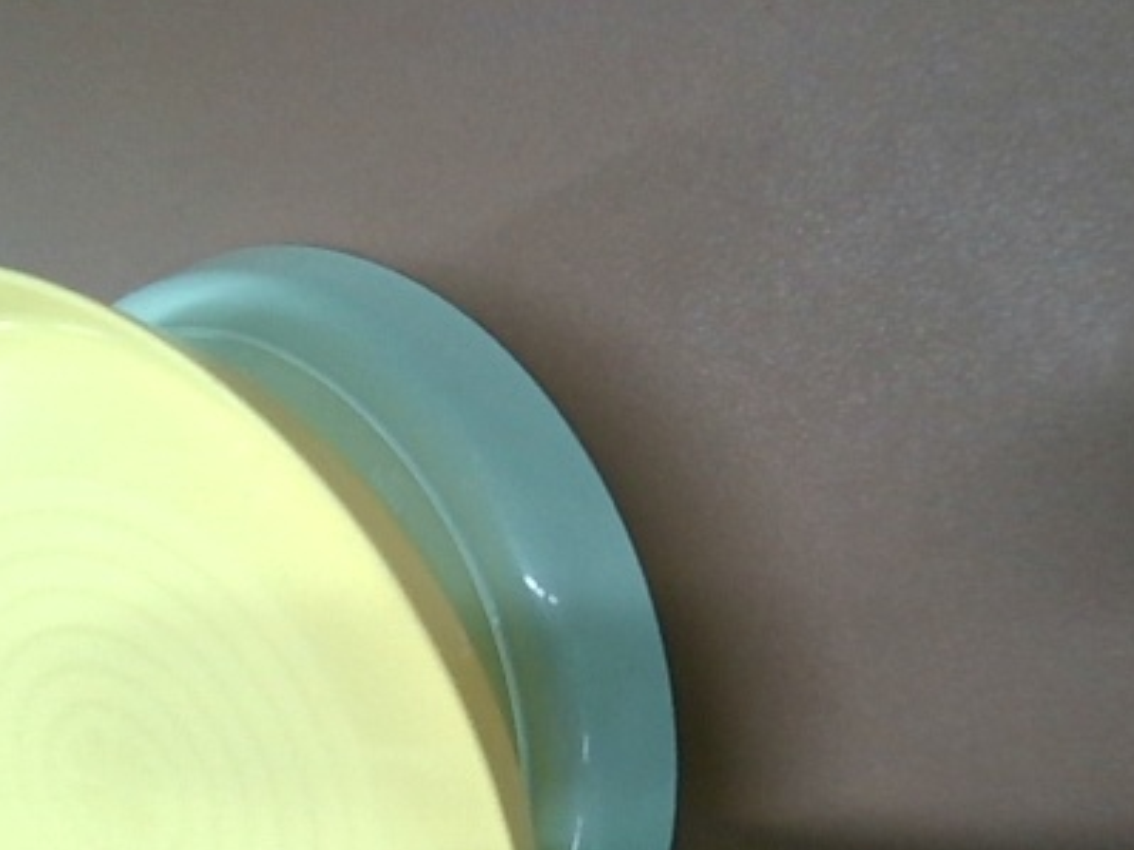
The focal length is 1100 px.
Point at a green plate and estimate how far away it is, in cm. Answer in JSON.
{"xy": [547, 618], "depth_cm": 20.0}
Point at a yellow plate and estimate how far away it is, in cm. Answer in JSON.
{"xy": [66, 729], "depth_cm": 21.4}
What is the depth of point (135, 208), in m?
0.247
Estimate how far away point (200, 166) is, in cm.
23.5
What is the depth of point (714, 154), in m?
0.177
